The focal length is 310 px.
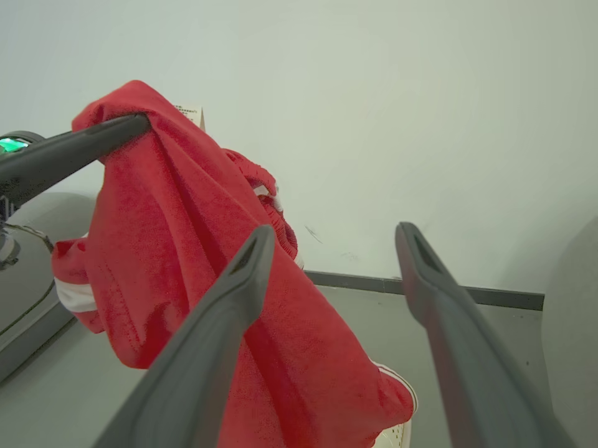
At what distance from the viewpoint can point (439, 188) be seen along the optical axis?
1.683ft

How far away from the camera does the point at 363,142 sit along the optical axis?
0.523 m

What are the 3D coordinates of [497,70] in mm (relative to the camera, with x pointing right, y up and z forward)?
(259, 201, 379)

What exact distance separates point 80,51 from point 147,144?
0.716 m

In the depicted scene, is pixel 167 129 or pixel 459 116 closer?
pixel 167 129

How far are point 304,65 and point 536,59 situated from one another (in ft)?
1.044

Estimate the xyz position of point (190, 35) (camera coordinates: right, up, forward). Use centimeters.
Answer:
(-18.8, 33.0, 54.0)

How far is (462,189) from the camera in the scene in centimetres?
49.7

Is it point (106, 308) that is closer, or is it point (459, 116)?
point (106, 308)

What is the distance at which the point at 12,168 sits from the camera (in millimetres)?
150

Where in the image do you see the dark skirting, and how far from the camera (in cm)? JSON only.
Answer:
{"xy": [493, 296], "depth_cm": 60.1}

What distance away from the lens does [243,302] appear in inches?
3.35

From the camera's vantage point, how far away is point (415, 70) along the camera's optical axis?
16.64 inches

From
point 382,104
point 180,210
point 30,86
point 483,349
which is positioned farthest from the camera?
point 30,86

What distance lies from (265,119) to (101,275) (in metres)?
0.468

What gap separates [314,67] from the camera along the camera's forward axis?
0.483m

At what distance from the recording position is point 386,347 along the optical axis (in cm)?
62.4

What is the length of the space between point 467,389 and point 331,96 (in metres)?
0.505
